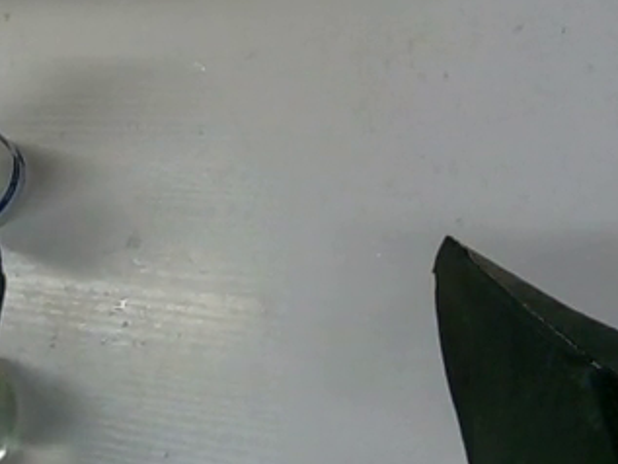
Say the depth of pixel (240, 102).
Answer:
37.0 cm
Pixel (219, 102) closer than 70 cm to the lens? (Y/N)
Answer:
Y
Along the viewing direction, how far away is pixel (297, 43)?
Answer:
37.5 cm
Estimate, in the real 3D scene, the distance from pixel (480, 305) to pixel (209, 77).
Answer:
27.8 cm
